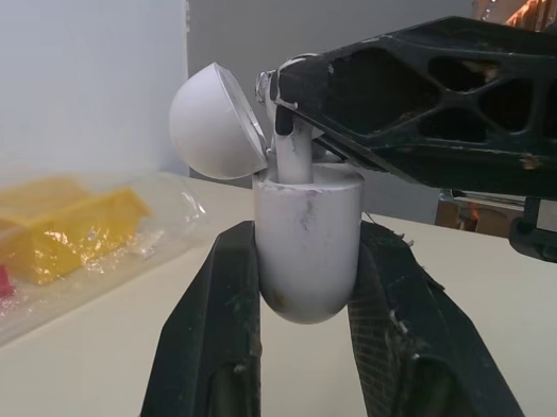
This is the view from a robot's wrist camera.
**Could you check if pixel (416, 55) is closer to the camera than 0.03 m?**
nope

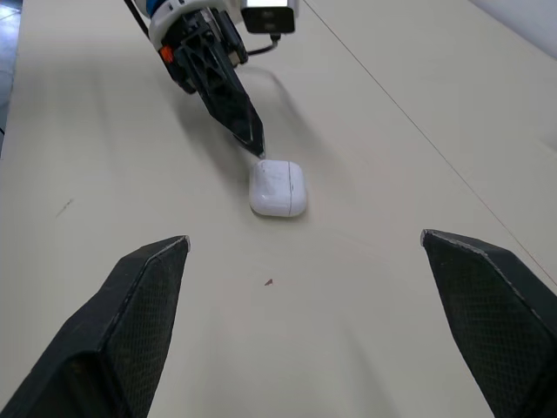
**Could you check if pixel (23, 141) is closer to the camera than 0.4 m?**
yep

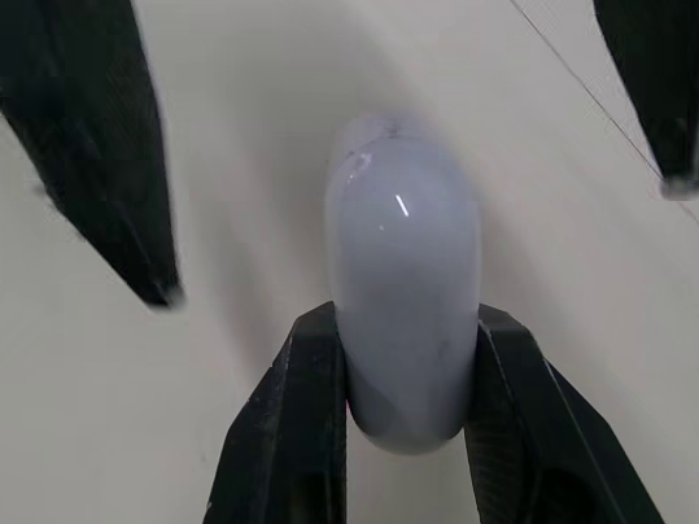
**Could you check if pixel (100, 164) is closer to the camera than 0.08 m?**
yep

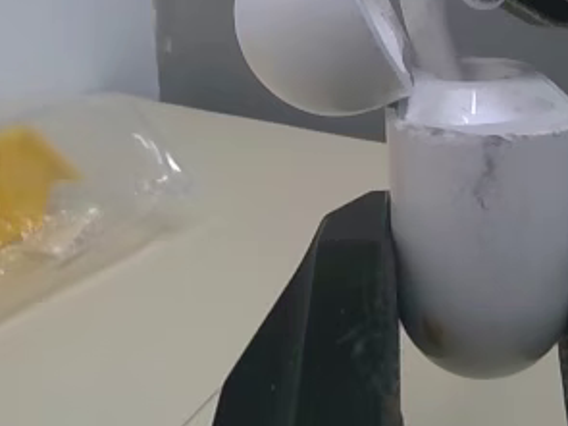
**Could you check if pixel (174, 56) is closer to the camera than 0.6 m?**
nope

